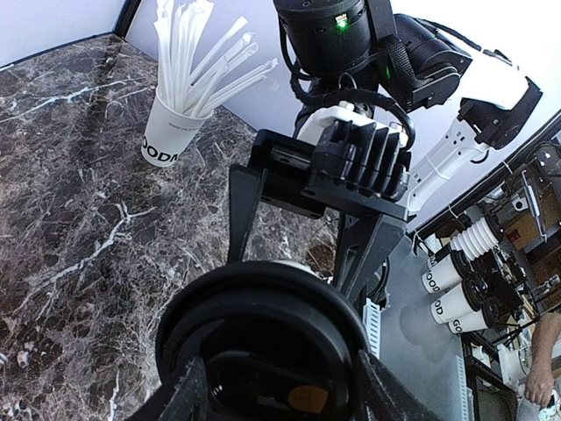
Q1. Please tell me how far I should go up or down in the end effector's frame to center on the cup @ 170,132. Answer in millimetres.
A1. Up: 31 mm.

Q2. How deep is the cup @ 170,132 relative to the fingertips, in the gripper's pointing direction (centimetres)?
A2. About 32.8 cm.

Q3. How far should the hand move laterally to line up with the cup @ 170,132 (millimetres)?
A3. Left: 143 mm.

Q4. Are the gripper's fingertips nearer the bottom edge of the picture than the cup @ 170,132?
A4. Yes.

